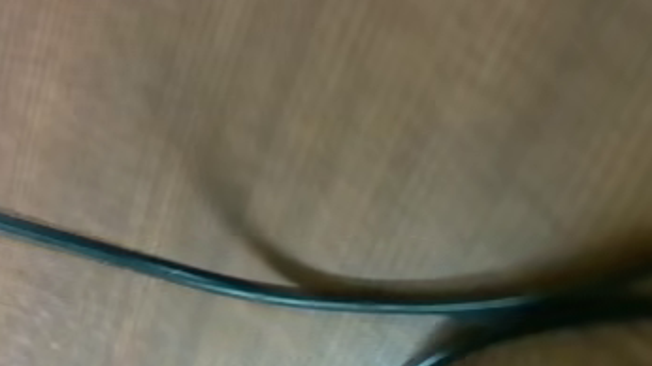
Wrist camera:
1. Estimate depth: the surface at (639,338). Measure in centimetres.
Around 7.6 centimetres
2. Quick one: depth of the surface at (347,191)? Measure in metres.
Around 0.102 metres
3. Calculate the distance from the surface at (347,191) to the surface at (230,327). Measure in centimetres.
Around 3.7 centimetres
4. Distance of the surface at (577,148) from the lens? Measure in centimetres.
Around 8.0 centimetres
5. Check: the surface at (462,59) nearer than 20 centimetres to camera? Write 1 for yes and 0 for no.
1
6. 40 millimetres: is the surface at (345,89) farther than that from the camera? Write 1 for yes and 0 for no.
1
